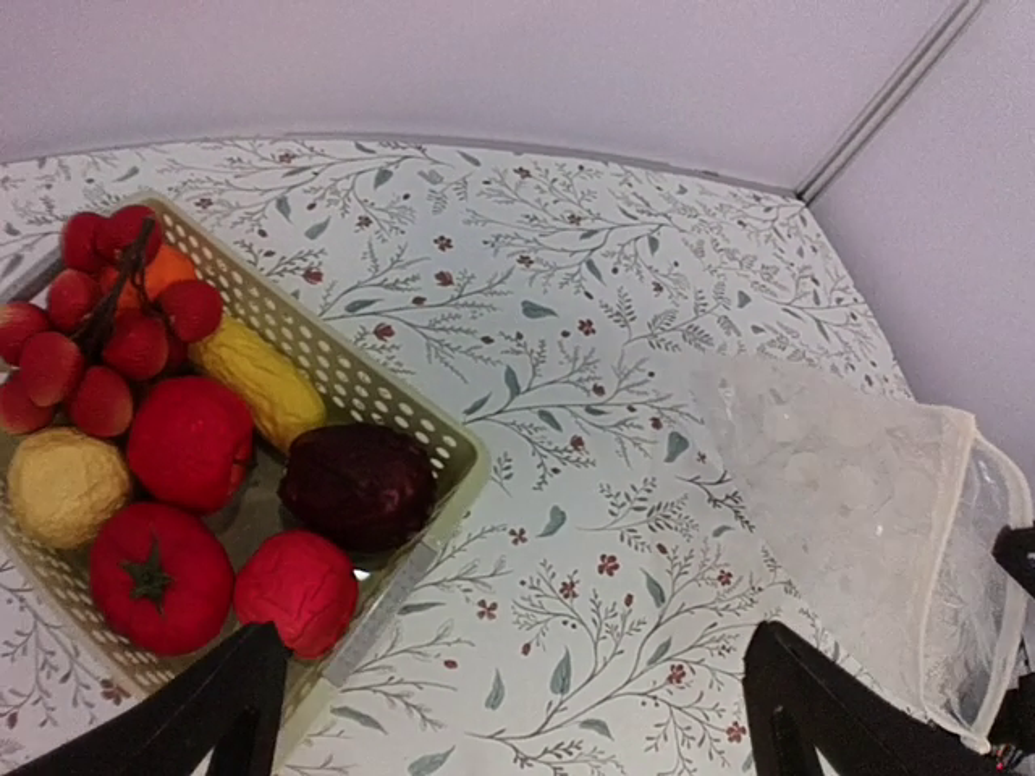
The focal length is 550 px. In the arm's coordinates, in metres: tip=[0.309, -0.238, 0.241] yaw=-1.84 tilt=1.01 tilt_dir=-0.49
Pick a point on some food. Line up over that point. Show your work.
Food: pixel (159, 566)
Spot straight below the gripper: (379, 663)
Offset right in the image ≈ -0.119 m
Offset up in the image ≈ 0.029 m
Image right, in the arm's axes = (cos(yaw), sin(yaw)) = (cos(-1.84), sin(-1.84)) = (-0.266, -0.964)
Image up, in the arm's axes = (-sin(yaw), cos(yaw)) = (0.964, -0.266)
Move = offset right × image right + offset up × image up = -0.119 × (-0.266, -0.964) + 0.029 × (0.964, -0.266) = (0.060, 0.107) m
Target = tip + move = (0.309, -0.238) + (0.060, 0.107) = (0.369, -0.131) m
Distance to move = √(0.060² + 0.107²) = 0.123 m
Lined up already (within 0.02 m)? 0.123 ≥ 0.02, so no
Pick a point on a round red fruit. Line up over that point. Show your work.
Round red fruit: pixel (81, 254)
Spot straight below the gripper: (379, 663)
Offset right in the image ≈ -0.208 m
Offset up in the image ≈ 0.178 m
Image right, in the arm's axes = (cos(yaw), sin(yaw)) = (cos(-1.84), sin(-1.84)) = (-0.266, -0.964)
Image up, in the arm's axes = (-sin(yaw), cos(yaw)) = (0.964, -0.266)
Move = offset right × image right + offset up × image up = -0.208 × (-0.266, -0.964) + 0.178 × (0.964, -0.266) = (0.227, 0.153) m
Target = tip + move = (0.309, -0.238) + (0.227, 0.153) = (0.536, -0.085) m
Distance to move = √(0.227² + 0.153²) = 0.274 m
Lined up already (within 0.02 m)? 0.274 ≥ 0.02, so no
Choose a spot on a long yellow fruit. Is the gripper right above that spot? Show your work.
Long yellow fruit: pixel (235, 356)
Spot straight below the gripper: (379, 663)
Offset right in the image ≈ -0.109 m
Offset up in the image ≈ 0.163 m
Image right, in the arm's axes = (cos(yaw), sin(yaw)) = (cos(-1.84), sin(-1.84)) = (-0.266, -0.964)
Image up, in the arm's axes = (-sin(yaw), cos(yaw)) = (0.964, -0.266)
Move = offset right × image right + offset up × image up = -0.109 × (-0.266, -0.964) + 0.163 × (0.964, -0.266) = (0.186, 0.062) m
Target = tip + move = (0.309, -0.238) + (0.186, 0.062) = (0.495, -0.176) m
Distance to move = √(0.186² + 0.062²) = 0.196 m
Lined up (within 0.02 m)? 0.196 ≥ 0.02, so no
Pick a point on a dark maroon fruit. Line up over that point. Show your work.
Dark maroon fruit: pixel (358, 484)
Spot straight below the gripper: (379, 663)
Offset right in the image ≈ -0.025 m
Offset up in the image ≈ 0.086 m
Image right, in the arm's axes = (cos(yaw), sin(yaw)) = (cos(-1.84), sin(-1.84)) = (-0.266, -0.964)
Image up, in the arm's axes = (-sin(yaw), cos(yaw)) = (0.964, -0.266)
Move = offset right × image right + offset up × image up = -0.025 × (-0.266, -0.964) + 0.086 × (0.964, -0.266) = (0.090, 0.001) m
Target = tip + move = (0.309, -0.238) + (0.090, 0.001) = (0.399, -0.237) m
Distance to move = √(0.090² + 0.001²) = 0.090 m
Lined up already (within 0.02 m)? 0.090 ≥ 0.02, so no
